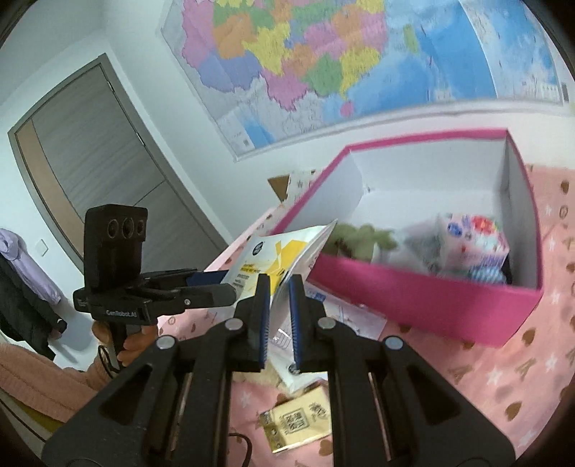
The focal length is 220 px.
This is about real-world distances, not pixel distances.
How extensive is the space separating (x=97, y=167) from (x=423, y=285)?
1.515 meters

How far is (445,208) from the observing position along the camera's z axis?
26.9cm

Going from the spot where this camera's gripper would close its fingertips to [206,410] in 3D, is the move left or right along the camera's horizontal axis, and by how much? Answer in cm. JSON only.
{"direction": "left", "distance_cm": 2.0}

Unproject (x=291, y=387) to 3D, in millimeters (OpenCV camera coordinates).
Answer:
(12, 157, 176)

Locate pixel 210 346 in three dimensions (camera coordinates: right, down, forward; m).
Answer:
(-0.024, 0.041, 0.065)

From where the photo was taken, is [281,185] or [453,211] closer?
[453,211]

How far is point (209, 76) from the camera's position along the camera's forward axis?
51.4 centimetres

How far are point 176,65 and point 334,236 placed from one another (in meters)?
0.787

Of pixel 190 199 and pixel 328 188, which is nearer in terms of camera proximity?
pixel 328 188

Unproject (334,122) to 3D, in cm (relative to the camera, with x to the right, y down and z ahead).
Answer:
(10.6, -20.4, 38.8)

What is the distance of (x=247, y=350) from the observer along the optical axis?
0.070 metres

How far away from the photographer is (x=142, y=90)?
35.42 inches

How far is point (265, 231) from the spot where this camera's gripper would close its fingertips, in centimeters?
38.2

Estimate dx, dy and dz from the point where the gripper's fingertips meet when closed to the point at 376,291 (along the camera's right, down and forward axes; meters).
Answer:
(0.084, 0.019, 0.047)

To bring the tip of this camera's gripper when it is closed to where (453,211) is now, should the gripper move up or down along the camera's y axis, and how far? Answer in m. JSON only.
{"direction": "up", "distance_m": 0.060}

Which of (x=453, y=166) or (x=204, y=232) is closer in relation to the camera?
(x=453, y=166)

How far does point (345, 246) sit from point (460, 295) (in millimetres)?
154

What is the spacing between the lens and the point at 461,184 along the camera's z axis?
0.255 meters

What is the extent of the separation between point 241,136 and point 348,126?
1.223 ft

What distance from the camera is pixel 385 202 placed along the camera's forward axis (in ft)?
1.178

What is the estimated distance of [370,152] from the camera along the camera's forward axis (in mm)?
339

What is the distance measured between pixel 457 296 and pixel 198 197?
4.734 feet

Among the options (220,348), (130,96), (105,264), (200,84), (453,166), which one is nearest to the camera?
(220,348)

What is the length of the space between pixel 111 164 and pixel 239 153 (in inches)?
37.15

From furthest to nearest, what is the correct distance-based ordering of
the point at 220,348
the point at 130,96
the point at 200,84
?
the point at 130,96 → the point at 200,84 → the point at 220,348

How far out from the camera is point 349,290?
21.2cm

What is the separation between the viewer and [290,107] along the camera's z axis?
1.418 ft
